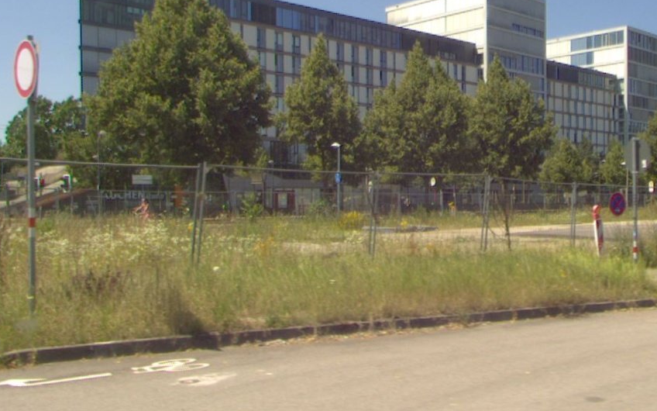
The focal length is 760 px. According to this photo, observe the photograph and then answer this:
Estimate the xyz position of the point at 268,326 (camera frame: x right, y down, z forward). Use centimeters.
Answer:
(-69, 137, 913)

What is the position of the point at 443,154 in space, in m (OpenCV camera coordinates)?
(8.50, -3.56, 55.16)

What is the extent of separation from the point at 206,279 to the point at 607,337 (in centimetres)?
513

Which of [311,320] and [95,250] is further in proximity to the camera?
[95,250]

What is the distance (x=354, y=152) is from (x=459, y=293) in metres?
43.9

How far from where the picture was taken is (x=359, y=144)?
165ft

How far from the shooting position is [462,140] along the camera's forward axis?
5527cm

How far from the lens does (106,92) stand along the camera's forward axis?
4210cm

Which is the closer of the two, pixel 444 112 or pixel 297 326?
pixel 297 326

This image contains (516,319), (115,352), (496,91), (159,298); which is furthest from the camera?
(496,91)

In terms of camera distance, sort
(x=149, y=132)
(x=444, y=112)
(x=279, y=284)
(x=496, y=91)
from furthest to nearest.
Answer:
(x=496, y=91), (x=444, y=112), (x=149, y=132), (x=279, y=284)

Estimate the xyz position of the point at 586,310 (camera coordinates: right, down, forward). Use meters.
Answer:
(3.97, 1.55, 11.36)

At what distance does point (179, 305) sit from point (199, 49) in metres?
36.4

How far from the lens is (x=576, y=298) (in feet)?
37.8

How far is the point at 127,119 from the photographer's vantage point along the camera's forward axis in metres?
41.5

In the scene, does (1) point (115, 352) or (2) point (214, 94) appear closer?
(1) point (115, 352)

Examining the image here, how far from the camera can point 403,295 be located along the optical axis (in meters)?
10.3

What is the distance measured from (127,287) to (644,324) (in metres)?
6.76

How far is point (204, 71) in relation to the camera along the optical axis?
1670 inches

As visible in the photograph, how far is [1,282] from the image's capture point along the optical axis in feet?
34.0

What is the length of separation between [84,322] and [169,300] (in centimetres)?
91

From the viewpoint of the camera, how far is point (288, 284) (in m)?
9.70

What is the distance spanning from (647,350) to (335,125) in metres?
43.1
